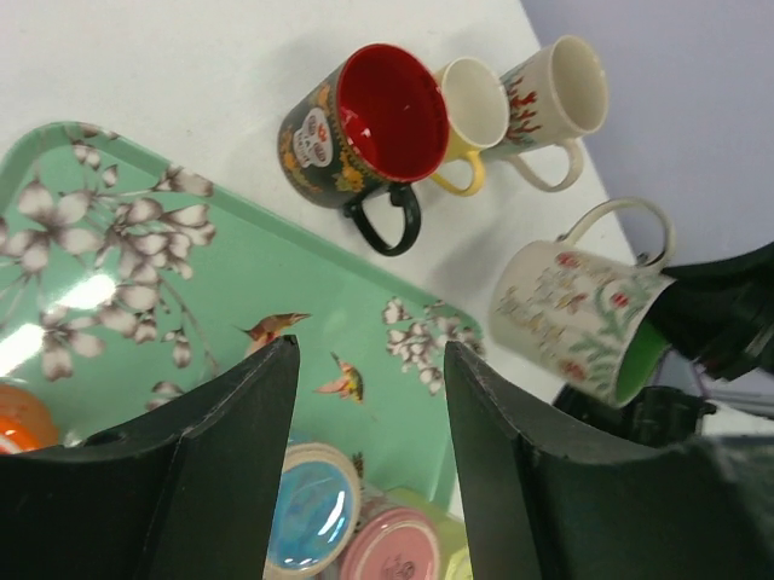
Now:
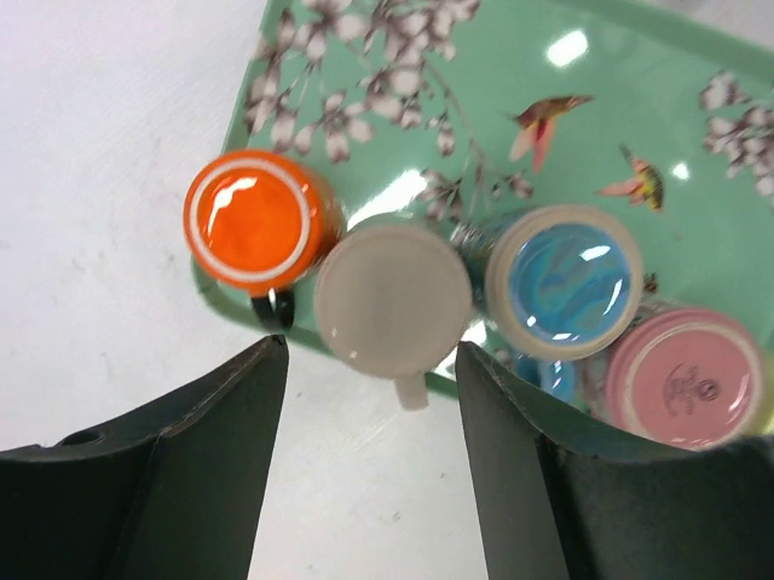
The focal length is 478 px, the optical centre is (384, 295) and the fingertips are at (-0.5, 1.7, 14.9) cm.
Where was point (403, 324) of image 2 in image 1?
out of view
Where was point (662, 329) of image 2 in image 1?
[376, 533]
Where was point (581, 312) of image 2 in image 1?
[315, 533]
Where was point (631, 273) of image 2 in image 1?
[351, 488]
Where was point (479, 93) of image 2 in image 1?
[215, 310]
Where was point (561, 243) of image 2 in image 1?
[299, 476]
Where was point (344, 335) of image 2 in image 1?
out of view
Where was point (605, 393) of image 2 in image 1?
out of view
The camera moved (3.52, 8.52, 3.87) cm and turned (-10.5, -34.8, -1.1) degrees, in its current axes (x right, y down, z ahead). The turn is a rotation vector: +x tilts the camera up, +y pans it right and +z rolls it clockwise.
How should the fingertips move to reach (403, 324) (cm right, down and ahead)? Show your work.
Same point in image 1: out of view, so can't triangulate
Estimated depth ≈ 22.2 cm
Right of the camera = (x - centre x) × depth / focal length = (403 - 384) × 22.2 / 478 = 0.9 cm
Down from the camera = (y - centre y) × depth / focal length = (324 - 295) × 22.2 / 478 = 1.3 cm
From the fingertips = (right, down, depth) - fingertips = (0.9, 1.3, 22.2) - (-0.5, 1.7, 14.9) = (1.4, -0.4, 7.3) cm
Between the fingers? no
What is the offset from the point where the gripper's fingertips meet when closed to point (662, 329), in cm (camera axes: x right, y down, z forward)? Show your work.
Same point in image 1: (376, 533)
Lens distortion: small
Without the rotation = (376, 533) rotated by (10.5, 34.8, 1.1) degrees = (687, 466)
Shift in y = 466 - 329 = 137 px
Pixels from centre = 466 - 295 = 171 px
Depth = (focal length × move down - pixels from centre × move ahead) / shift = (478 × 8.52 - 171 × 3.87) / 137 = (4072.56 - 661.77) / 137 = 3410.79 / 137 = 24.9 cm
Right of the camera ≈ 14.7 cm
Down from the camera ≈ 1.8 cm
From the fingertips = (right, down, depth) - fingertips = (14.7, 1.8, 24.9) - (-0.5, 1.7, 14.9) = (15.2, 0.1, 10.0) cm
Between the fingers? no
